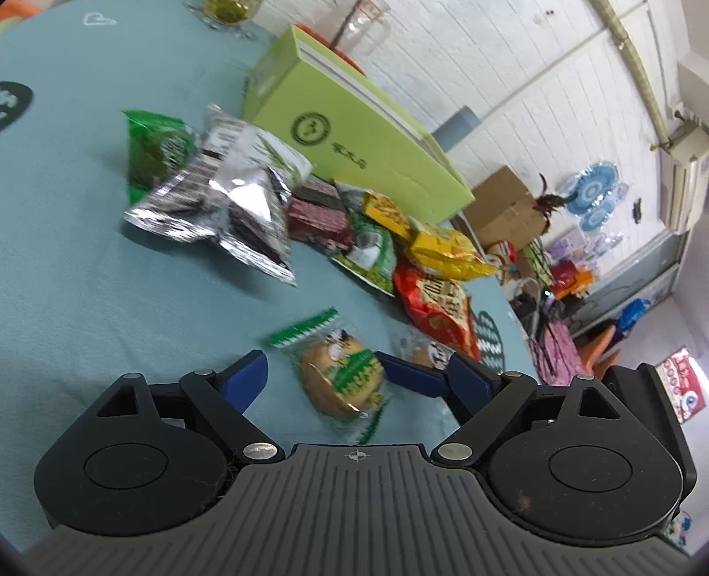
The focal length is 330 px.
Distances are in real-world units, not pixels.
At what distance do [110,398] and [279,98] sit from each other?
253 mm

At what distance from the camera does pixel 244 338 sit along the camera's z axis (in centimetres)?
16.8

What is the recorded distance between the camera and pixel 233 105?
286 mm

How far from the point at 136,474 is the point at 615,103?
54.72 inches

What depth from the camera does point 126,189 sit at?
0.153 metres

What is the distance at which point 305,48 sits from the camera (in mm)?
330

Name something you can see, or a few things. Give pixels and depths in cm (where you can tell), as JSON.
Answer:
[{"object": "clear green-edged wrapper", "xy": [341, 381]}, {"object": "lime-green box", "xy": [350, 133], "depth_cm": 28.9}, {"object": "dark red pack", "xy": [319, 217], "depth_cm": 23.5}, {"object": "silver bag", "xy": [231, 200], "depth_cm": 15.1}, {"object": "yellow bag", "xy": [443, 248], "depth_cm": 29.3}]

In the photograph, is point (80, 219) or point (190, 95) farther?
point (190, 95)

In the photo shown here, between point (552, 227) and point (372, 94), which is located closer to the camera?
point (372, 94)

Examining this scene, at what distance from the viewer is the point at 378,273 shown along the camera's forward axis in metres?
0.271

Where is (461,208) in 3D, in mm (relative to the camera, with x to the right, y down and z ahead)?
(129, -91, 412)

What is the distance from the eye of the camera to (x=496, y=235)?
1037 millimetres

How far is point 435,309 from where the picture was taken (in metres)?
0.282

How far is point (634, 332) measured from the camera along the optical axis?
254.2cm

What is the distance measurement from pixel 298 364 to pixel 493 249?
99.3 cm

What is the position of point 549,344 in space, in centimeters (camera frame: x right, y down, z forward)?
(85.1, 30.4, 130.7)

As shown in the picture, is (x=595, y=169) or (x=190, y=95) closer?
(x=190, y=95)

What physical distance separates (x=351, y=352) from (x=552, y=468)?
0.149 meters
